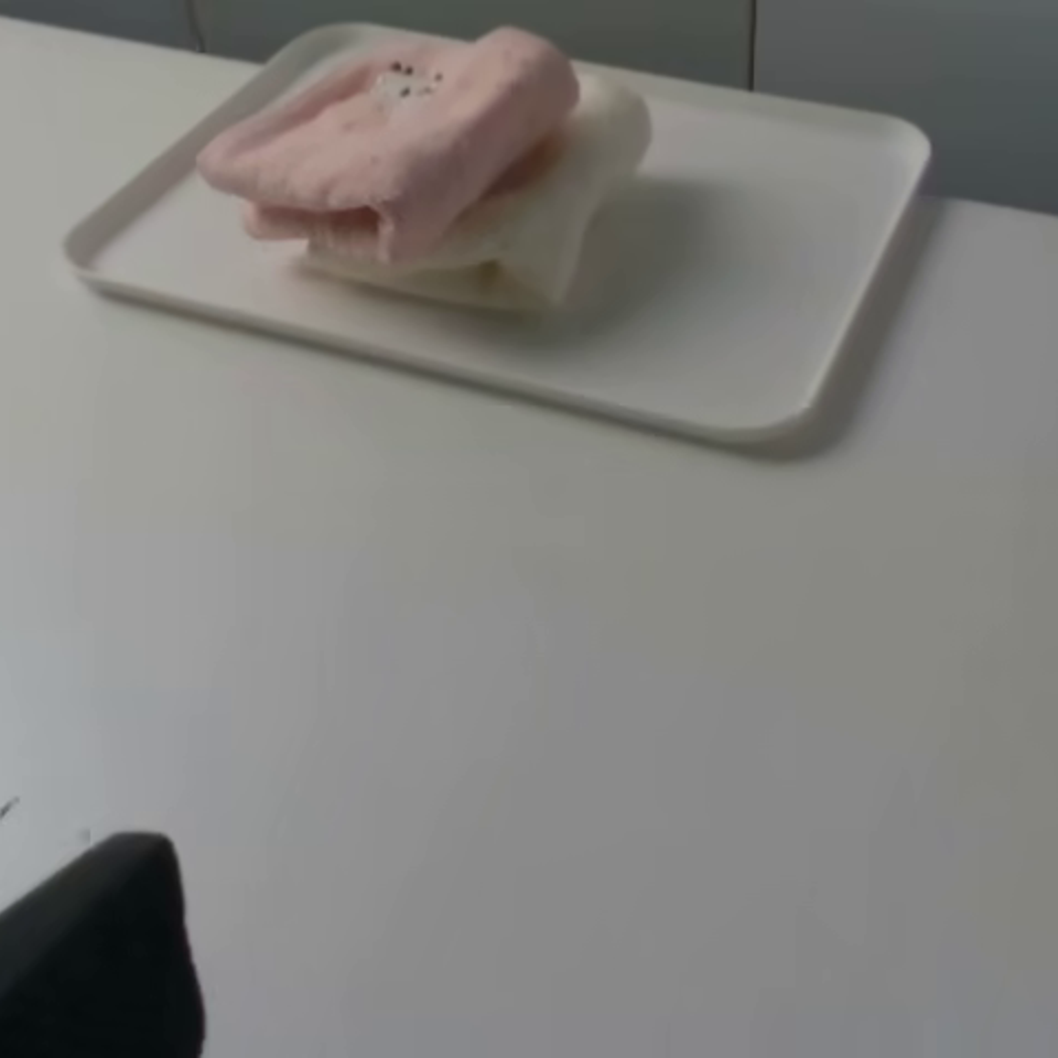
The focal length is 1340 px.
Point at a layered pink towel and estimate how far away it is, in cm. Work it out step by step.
Pixel: (369, 164)
Endpoints: (251, 233), (569, 61)
Span in the image = sqrt((569 - 251)^2 + (233 - 61)^2) = 362 px
Physical span ≈ 16.3 cm
Depth = focal length * physical span / span in the image = 1340 * 16.3 / 362 = 60.3 cm
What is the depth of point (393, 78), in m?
0.608
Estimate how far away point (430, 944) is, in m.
0.401
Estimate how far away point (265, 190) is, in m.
0.589
